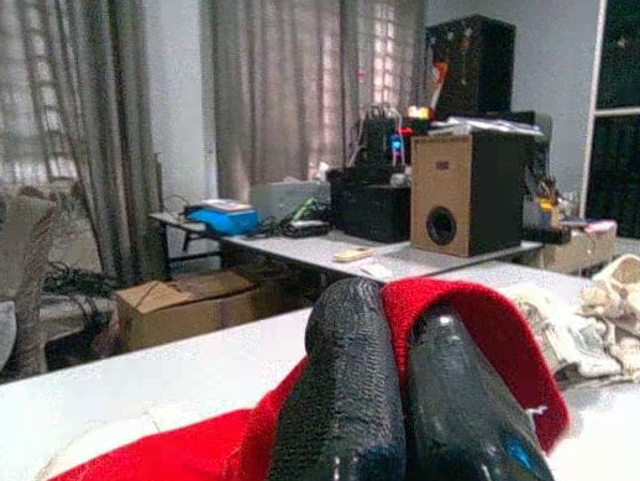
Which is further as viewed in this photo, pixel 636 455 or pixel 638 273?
pixel 638 273

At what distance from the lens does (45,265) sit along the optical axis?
128.2cm

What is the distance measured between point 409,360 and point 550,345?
1.902ft

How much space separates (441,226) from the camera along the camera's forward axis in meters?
1.376

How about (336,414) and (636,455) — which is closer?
(336,414)

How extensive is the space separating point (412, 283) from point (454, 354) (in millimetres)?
19

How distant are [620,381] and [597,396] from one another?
61 mm

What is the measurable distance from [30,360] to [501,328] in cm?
140.7

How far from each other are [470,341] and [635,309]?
0.724 metres

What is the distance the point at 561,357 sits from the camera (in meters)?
0.561

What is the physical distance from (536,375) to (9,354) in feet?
4.538

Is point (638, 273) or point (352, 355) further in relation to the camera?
point (638, 273)

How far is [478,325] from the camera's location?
0.300 feet

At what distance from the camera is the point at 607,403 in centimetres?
57.7

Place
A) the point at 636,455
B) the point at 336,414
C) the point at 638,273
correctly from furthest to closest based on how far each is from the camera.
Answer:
1. the point at 638,273
2. the point at 636,455
3. the point at 336,414

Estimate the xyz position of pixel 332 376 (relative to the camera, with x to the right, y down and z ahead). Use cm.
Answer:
(0.2, 1.8, 6.4)

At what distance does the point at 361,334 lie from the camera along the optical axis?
0.233ft

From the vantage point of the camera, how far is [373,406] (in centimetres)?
5.9

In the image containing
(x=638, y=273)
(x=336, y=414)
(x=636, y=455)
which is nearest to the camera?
(x=336, y=414)

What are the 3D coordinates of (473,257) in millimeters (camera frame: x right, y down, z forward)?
(405, 46, 1302)

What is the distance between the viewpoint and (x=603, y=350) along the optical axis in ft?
2.175

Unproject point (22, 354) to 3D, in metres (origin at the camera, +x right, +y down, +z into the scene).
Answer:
(-0.723, 0.278, 1.245)

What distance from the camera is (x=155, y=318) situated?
140.4 centimetres
